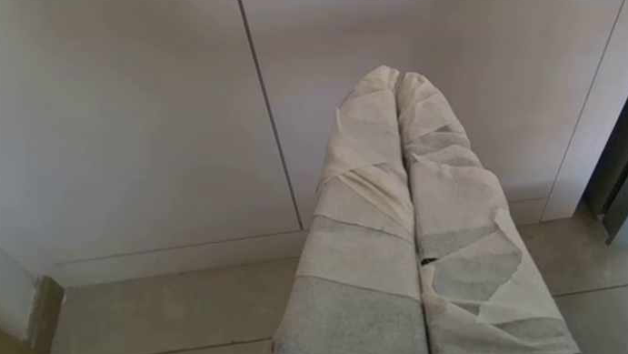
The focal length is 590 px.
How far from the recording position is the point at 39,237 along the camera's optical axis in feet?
3.195

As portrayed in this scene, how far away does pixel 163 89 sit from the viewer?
737 mm

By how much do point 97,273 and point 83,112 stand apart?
0.439m

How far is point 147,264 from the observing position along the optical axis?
3.604 feet

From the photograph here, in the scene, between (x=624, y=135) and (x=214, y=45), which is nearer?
(x=214, y=45)

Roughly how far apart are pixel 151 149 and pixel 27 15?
257mm

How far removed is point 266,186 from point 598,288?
64.2 centimetres

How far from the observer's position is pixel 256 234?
107.1 centimetres

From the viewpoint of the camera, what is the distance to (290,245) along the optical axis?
111.5 centimetres

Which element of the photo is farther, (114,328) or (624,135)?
(114,328)

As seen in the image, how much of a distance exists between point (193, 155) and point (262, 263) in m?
0.366

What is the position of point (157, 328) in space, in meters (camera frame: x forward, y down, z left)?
(1.110, 0.267, 0.278)

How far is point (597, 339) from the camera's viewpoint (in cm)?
105.3

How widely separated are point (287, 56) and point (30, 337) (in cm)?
66.7

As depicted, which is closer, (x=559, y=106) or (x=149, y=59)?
(x=149, y=59)

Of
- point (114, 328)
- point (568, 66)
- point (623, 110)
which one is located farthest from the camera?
point (114, 328)

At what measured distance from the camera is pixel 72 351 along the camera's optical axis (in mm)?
1103

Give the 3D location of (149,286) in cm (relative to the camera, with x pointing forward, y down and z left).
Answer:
(115.3, 20.0, 30.6)

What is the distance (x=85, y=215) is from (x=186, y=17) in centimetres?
42.5

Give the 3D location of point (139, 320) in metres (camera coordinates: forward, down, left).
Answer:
(1.121, 0.255, 0.314)

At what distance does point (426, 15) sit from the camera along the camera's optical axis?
26.93 inches

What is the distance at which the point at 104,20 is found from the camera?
2.095 feet

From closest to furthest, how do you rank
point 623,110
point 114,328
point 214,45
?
1. point 214,45
2. point 623,110
3. point 114,328
